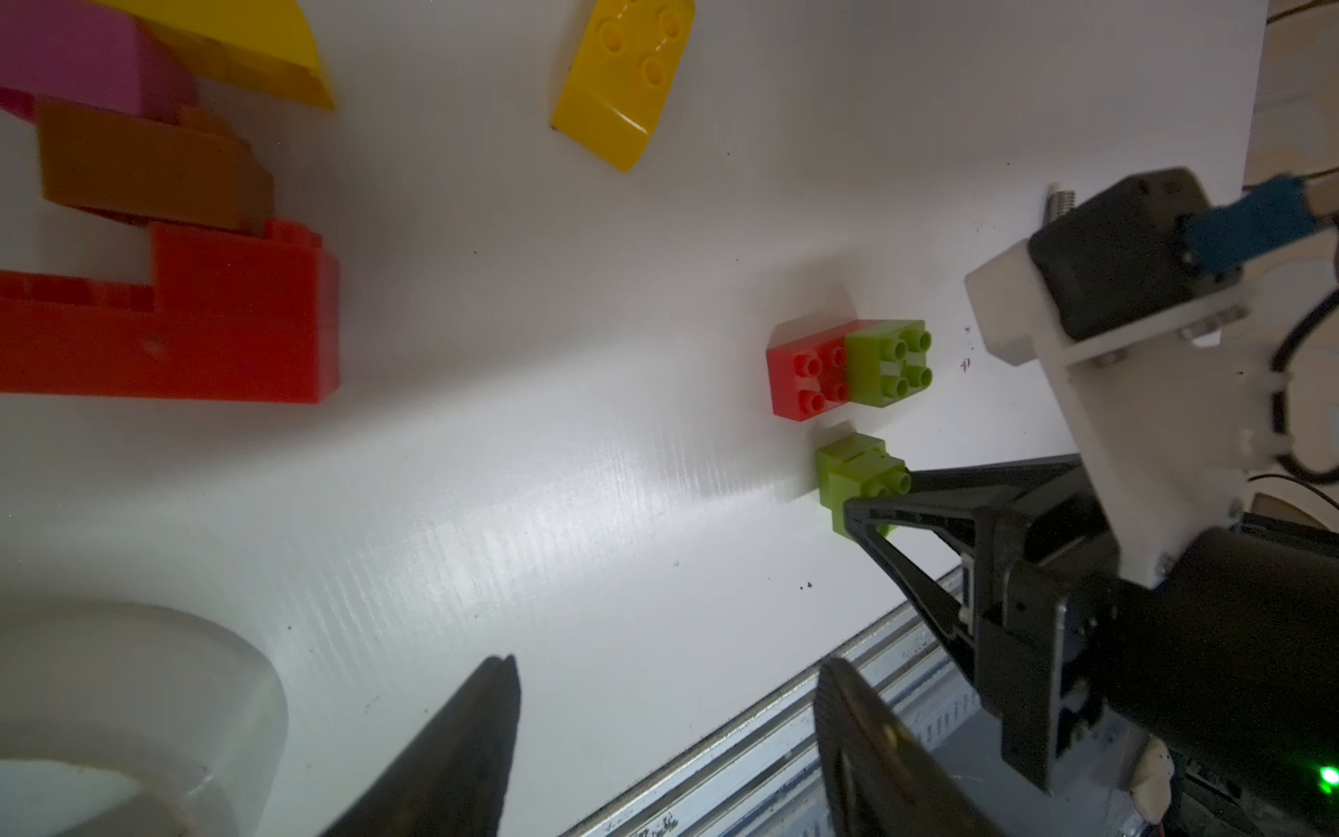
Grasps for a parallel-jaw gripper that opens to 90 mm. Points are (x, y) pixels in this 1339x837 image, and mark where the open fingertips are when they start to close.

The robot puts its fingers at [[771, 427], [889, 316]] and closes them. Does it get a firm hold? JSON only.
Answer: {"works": true}

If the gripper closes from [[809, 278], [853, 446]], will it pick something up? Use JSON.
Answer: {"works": false, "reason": "blocked"}

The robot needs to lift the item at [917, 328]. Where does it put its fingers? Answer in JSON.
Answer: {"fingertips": [[772, 435], [889, 310]]}

